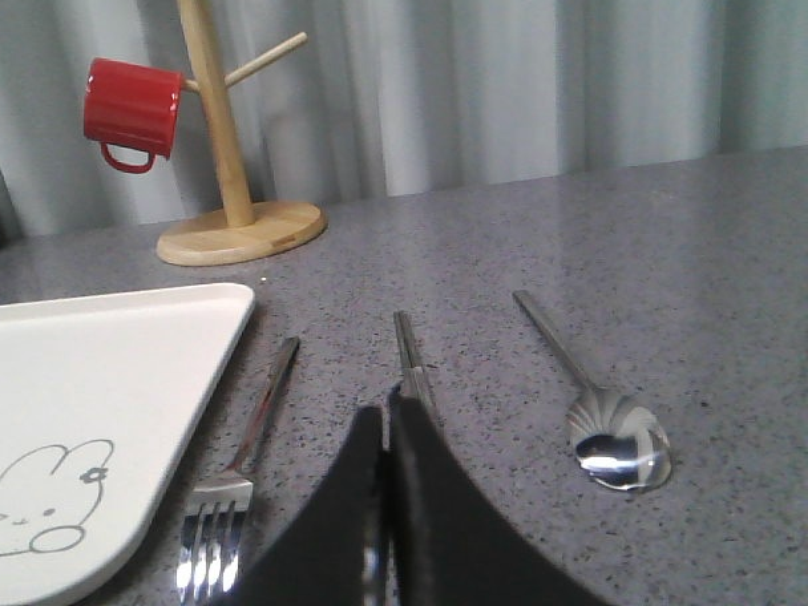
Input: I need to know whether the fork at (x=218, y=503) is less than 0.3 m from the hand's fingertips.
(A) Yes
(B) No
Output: (A)
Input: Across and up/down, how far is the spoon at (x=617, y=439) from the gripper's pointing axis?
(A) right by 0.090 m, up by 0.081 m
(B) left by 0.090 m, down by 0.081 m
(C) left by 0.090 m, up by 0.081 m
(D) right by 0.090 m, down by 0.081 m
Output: (D)
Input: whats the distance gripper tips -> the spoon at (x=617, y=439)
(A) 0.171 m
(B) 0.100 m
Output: (A)
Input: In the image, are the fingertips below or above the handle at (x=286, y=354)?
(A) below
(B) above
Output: (A)
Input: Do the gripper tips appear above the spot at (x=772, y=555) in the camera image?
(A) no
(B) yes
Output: (B)
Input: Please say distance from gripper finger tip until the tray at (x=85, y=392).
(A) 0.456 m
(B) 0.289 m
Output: (B)
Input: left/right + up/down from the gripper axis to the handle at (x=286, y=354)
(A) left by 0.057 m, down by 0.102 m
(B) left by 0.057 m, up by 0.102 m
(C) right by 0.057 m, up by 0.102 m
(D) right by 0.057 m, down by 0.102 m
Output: (A)
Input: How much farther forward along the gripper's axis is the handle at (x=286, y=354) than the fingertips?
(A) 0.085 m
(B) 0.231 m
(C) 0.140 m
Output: (B)
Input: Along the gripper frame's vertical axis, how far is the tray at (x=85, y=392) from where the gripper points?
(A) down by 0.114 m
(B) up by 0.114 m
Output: (A)
